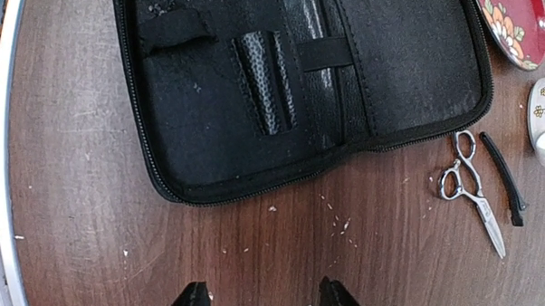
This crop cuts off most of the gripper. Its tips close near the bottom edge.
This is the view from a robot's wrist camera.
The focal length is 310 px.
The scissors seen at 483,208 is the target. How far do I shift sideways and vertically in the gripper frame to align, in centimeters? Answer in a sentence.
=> Move the gripper 19 centimeters to the right and 5 centimeters down.
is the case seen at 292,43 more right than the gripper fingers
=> Yes.
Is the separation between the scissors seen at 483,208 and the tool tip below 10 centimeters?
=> No.
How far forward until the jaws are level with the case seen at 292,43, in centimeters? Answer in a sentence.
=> Measured along the approach axis, the fingertips are short of the case seen at 292,43 by 11 centimeters.
